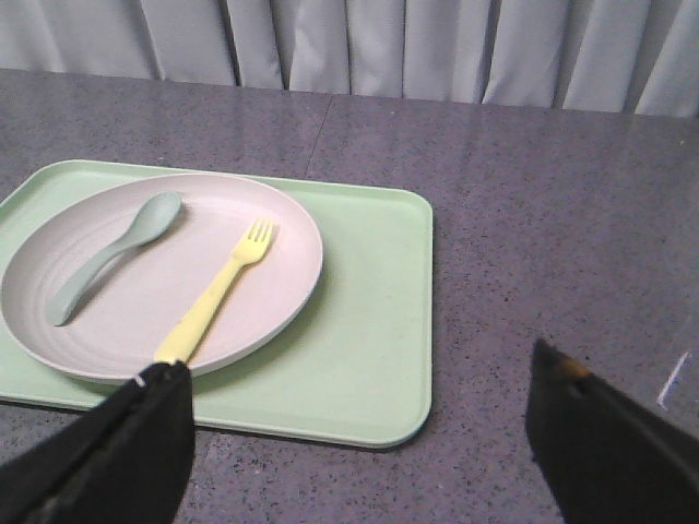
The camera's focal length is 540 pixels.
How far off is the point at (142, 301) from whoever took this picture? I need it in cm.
It's 40.2 cm away.
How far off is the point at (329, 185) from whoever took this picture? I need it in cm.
It's 51.6 cm away.
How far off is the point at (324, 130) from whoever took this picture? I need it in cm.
It's 63.0 cm away.
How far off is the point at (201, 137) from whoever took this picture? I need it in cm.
It's 61.2 cm away.
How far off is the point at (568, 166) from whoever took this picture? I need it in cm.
It's 57.5 cm away.
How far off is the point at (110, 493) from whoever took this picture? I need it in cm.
It's 8.2 cm away.
